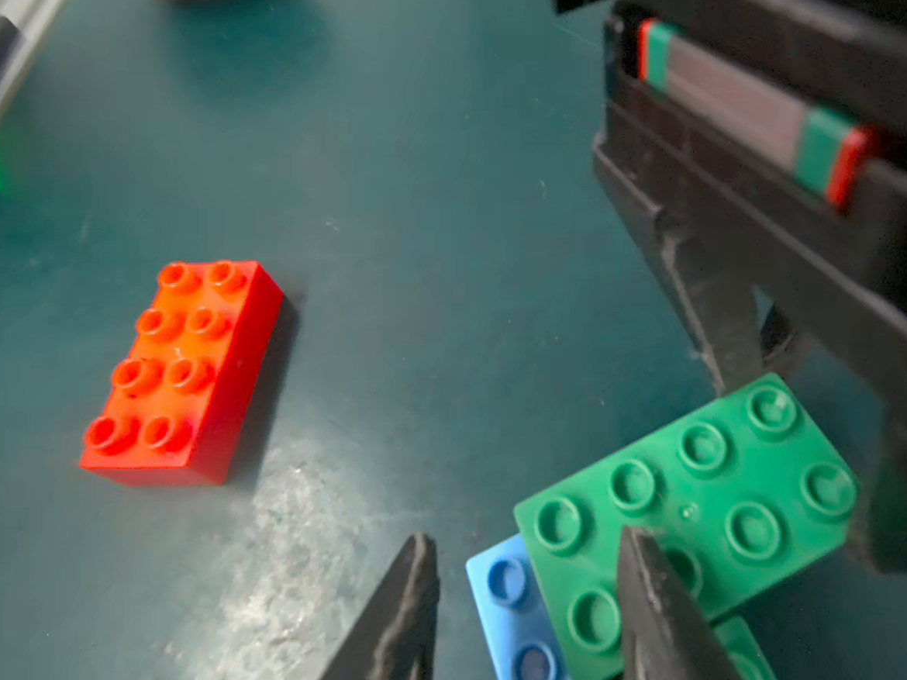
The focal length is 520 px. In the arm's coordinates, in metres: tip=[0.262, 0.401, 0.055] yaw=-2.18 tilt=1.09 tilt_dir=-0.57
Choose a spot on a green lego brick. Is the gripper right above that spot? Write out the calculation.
Green lego brick: pixel (741, 488)
Going straight down, the gripper lands at: (516, 585)
Error right in the image: about 0.048 m
Error up in the image: about 0.015 m
Image right, in the arm's axes = (cos(yaw), sin(yaw)) = (cos(-2.18), sin(-2.18)) = (-0.572, -0.820)
Image up, in the arm's axes = (-sin(yaw), cos(yaw)) = (0.820, -0.572)
Move = error right * image right + error up * image up = 0.048 * (-0.572, -0.820) + 0.015 * (0.820, -0.572) = (-0.015, -0.048) m
New position = tip + move = (0.262, 0.401) + (-0.015, -0.048) = (0.247, 0.353) m
Distance to move = sqrt((-0.015)^2 + (-0.048)^2) = 0.050 m
Lined up (within 0.02 m)? 0.050 >= 0.02, so no
